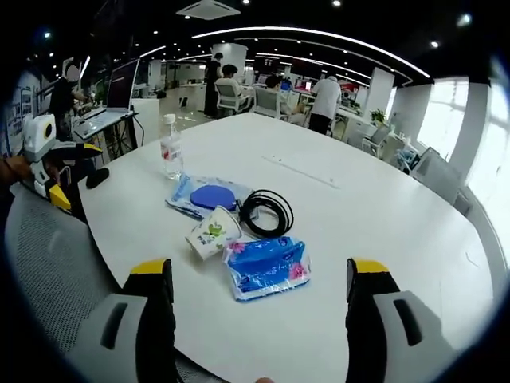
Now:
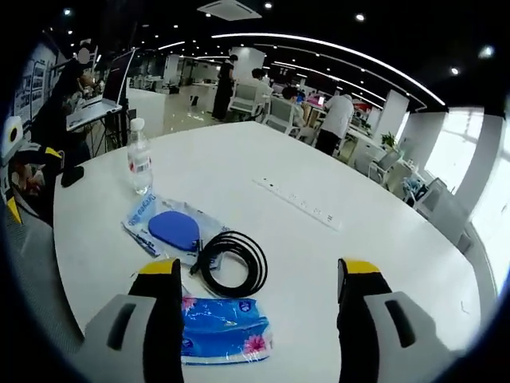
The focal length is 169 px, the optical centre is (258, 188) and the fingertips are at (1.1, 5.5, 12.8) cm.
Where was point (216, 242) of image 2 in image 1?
[251, 197]
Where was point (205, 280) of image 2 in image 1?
[249, 227]
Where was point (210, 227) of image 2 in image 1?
[241, 192]
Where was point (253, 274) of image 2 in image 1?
[282, 219]
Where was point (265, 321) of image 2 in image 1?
[302, 245]
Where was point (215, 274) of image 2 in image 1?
[255, 222]
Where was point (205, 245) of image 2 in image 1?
[243, 202]
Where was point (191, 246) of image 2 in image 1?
[230, 207]
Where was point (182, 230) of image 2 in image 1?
[220, 197]
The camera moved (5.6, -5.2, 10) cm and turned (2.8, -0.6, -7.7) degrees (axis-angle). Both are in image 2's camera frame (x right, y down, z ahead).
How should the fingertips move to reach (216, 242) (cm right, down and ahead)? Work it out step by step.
In image 1: (251, 197)
Lens distortion: too large to triangulate
Depth ≈ 27.2 cm
Right of the camera ≈ -7.2 cm
Down from the camera ≈ 9.3 cm
Offset = (right, down, depth) - fingertips = (-7.2, 9.3, 27.2) - (1.1, 5.5, 12.8) = (-8.3, 3.8, 14.4) cm
Between the fingers? no
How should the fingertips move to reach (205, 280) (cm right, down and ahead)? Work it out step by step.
In image 1: (249, 227)
Lens distortion: too large to triangulate
Depth ≈ 22.2 cm
Right of the camera ≈ -8.2 cm
Down from the camera ≈ 14.2 cm
Offset = (right, down, depth) - fingertips = (-8.2, 14.2, 22.2) - (1.1, 5.5, 12.8) = (-9.3, 8.7, 9.4) cm
Between the fingers? no
